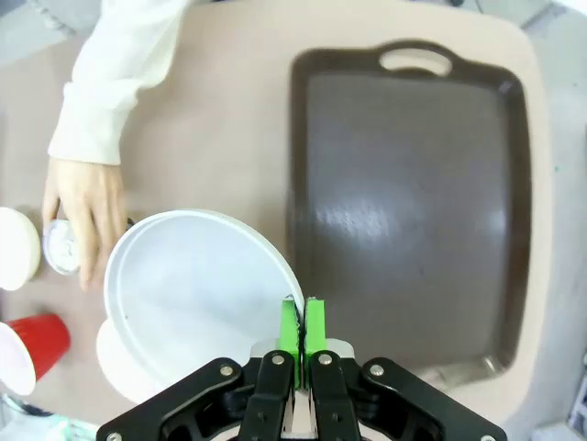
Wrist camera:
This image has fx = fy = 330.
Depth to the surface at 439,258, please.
Estimated at 36 cm.
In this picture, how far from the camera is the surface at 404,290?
I'd estimate 36 cm.
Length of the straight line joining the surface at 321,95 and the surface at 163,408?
About 34 cm.
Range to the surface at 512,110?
It's 34 cm away.
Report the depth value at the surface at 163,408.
Somewhere near 8 cm.
